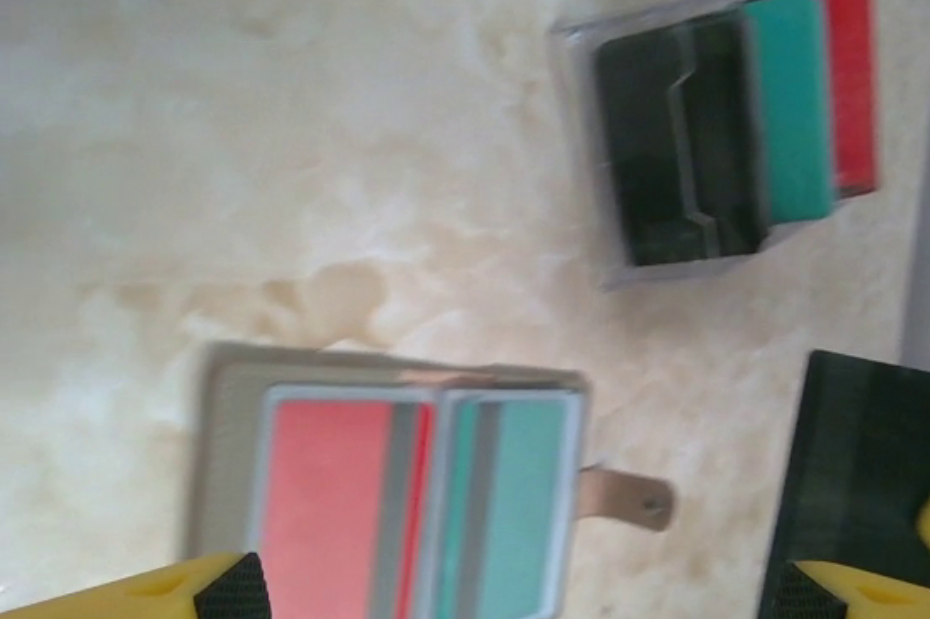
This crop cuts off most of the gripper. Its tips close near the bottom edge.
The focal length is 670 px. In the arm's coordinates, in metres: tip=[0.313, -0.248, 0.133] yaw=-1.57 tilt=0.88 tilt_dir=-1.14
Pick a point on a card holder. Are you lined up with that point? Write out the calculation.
Card holder: pixel (226, 446)
Going straight down, the gripper lands at: (186, 439)
Offset right in the image ≈ 0.009 m
Offset up in the image ≈ -0.002 m
Image right, in the arm's axes = (cos(yaw), sin(yaw)) = (cos(-1.57), sin(-1.57)) = (0.001, -1.000)
Image up, in the arm's axes = (-sin(yaw), cos(yaw)) = (1.000, 0.001)
Move = offset right × image right + offset up × image up = 0.009 × (0.001, -1.000) + (-0.002) × (1.000, 0.001) = (-0.002, -0.009) m
Goal = tip + move = (0.313, -0.248) + (-0.002, -0.009) = (0.311, -0.257) m
Distance to move = √((-0.002)² + (-0.009)²) = 0.009 m
Lined up (within 0.02 m)? 0.009 < 0.02, so yes
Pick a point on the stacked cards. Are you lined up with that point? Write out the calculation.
Stacked cards: pixel (782, 102)
Going straight down, the gripper lands at: (186, 439)
Offset right in the image ≈ 0.210 m
Offset up in the image ≈ 0.110 m
Image right, in the arm's axes = (cos(yaw), sin(yaw)) = (cos(-1.57), sin(-1.57)) = (0.001, -1.000)
Image up, in the arm's axes = (-sin(yaw), cos(yaw)) = (1.000, 0.001)
Move = offset right × image right + offset up × image up = 0.210 × (0.001, -1.000) + 0.110 × (1.000, 0.001) = (0.110, -0.210) m
Goal = tip + move = (0.313, -0.248) + (0.110, -0.210) = (0.423, -0.458) m
Distance to move = √(0.110² + (-0.210)²) = 0.237 m
Lined up (within 0.02 m)? 0.237 ≥ 0.02, so no
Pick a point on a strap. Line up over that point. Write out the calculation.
Strap: pixel (629, 499)
Going straight down, the gripper lands at: (186, 439)
Offset right in the image ≈ 0.174 m
Offset up in the image ≈ -0.056 m
Image right, in the arm's axes = (cos(yaw), sin(yaw)) = (cos(-1.57), sin(-1.57)) = (0.001, -1.000)
Image up, in the arm's axes = (-sin(yaw), cos(yaw)) = (1.000, 0.001)
Move = offset right × image right + offset up × image up = 0.174 × (0.001, -1.000) + (-0.056) × (1.000, 0.001) = (-0.056, -0.174) m
Goal = tip + move = (0.313, -0.248) + (-0.056, -0.174) = (0.257, -0.422) m
Distance to move = √((-0.056)² + (-0.174)²) = 0.183 m
Lined up before moving (within 0.02 m)? 0.183 ≥ 0.02, so no
